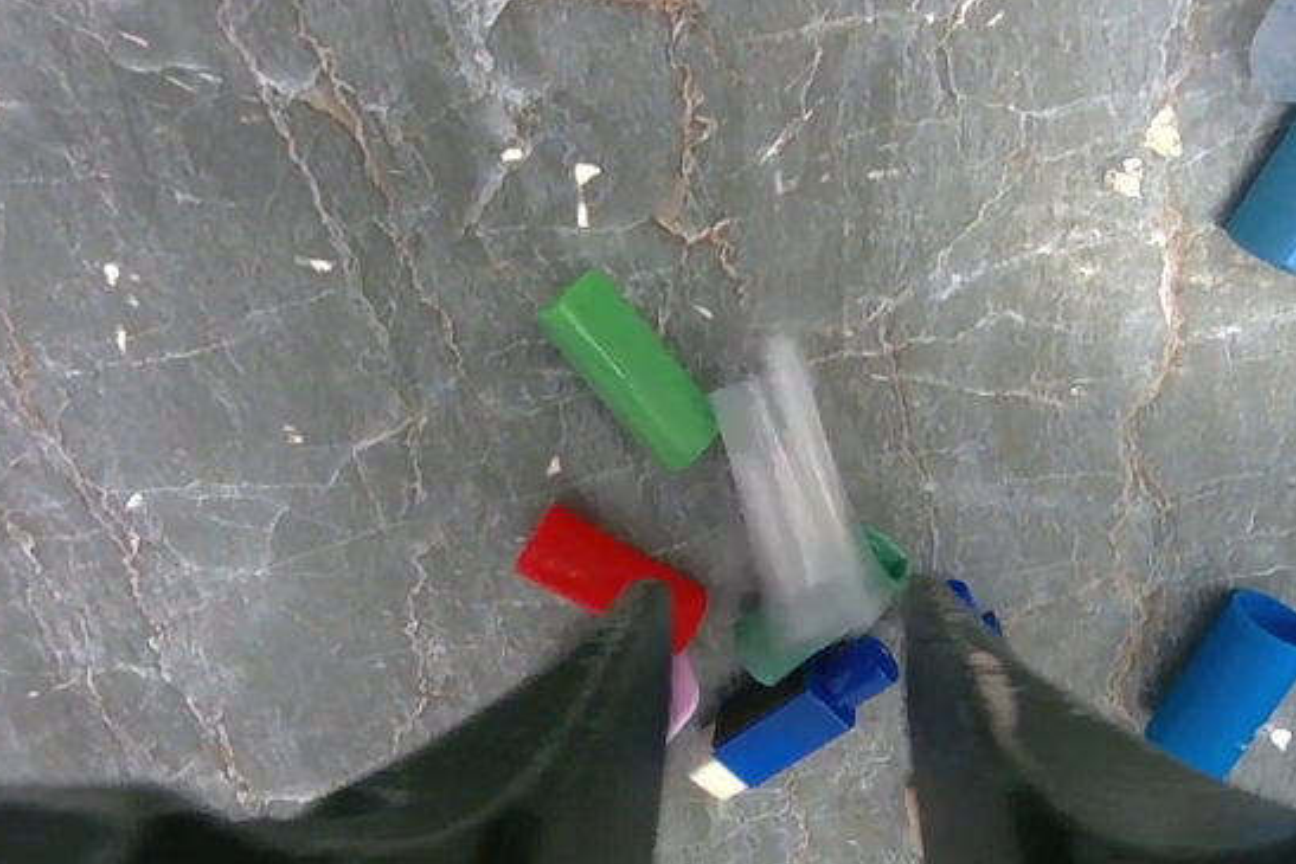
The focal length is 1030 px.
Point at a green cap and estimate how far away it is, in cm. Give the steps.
Position in the image: (629, 368)
Edge pixels: (564, 287), (700, 454)
Size in the image = √((700 - 564)² + (454 - 287)²) = 215 px
Actual size ≈ 3.1 cm
Depth = focal length × actual size / size in the image = 1030 × 3.1 / 215 = 14.9 cm
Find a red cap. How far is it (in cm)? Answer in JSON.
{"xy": [598, 566], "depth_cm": 16.5}
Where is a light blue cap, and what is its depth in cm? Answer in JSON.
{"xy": [1230, 680], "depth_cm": 16.2}
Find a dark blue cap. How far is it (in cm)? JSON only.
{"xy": [863, 671], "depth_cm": 16.9}
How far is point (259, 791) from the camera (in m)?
0.202
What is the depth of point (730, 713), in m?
0.179
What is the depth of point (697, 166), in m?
0.141
